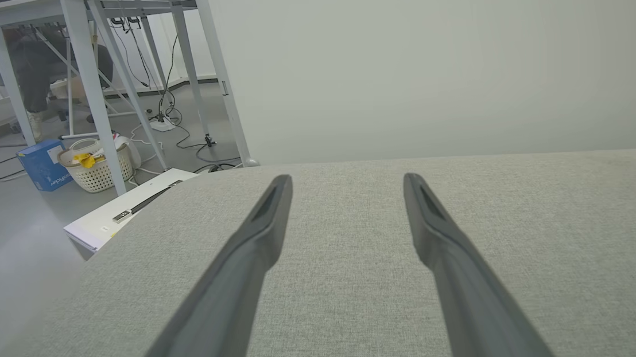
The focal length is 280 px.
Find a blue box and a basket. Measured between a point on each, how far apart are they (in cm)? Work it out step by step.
Blue box: pixel (50, 175), depth ≈ 109.3 cm
Basket: pixel (93, 178), depth ≈ 101.5 cm
Gap across the image ≈ 26.3 cm
Depth gap = 109.3 − 101.5 = 7.8 cm
Total distance = √(gap across the image² + depth gap²) = √(26.3² + 7.8²) = 27.4 cm
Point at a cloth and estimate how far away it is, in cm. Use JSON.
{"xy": [580, 221], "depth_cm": 26.1}
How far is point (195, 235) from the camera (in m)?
0.309
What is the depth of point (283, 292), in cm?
23.0
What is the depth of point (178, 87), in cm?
245.6
